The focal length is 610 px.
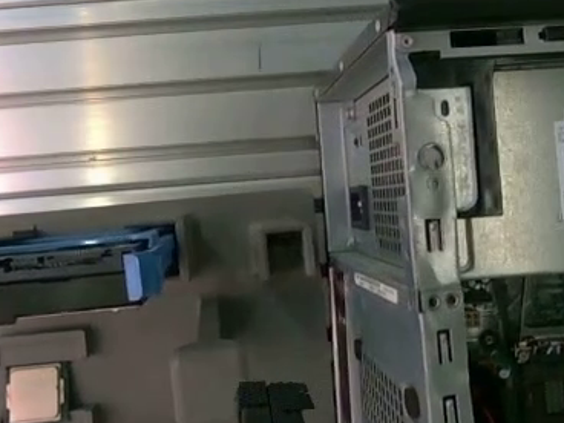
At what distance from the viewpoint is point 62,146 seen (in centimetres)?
36.8

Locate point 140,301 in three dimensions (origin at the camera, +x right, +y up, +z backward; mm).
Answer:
(-51, -32, -215)

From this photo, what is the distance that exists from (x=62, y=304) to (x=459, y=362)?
14.1cm

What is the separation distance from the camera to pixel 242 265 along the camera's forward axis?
14.74 inches

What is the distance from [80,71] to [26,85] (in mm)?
35

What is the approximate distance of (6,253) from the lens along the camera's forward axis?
21.9 cm

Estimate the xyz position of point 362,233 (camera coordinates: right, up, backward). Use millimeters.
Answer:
(44, -12, -346)

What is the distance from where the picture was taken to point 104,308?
218mm

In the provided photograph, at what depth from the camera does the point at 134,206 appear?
1.211 feet

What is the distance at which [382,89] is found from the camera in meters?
0.29

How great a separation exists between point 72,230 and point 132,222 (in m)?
0.04

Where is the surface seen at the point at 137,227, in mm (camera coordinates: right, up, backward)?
(-88, -10, -364)

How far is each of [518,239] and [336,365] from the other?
17.3 centimetres

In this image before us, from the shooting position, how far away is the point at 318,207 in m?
0.38

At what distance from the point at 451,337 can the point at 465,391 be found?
0.02 metres

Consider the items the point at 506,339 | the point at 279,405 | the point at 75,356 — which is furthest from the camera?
the point at 506,339

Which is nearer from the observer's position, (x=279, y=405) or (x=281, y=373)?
(x=279, y=405)

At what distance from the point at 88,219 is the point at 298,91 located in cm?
15.3

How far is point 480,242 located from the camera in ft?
0.75

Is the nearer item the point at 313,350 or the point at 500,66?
the point at 500,66

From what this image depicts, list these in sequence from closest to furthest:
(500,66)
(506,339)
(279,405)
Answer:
1. (279,405)
2. (500,66)
3. (506,339)

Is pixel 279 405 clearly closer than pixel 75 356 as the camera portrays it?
Yes

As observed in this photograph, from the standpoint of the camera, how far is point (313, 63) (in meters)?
0.38
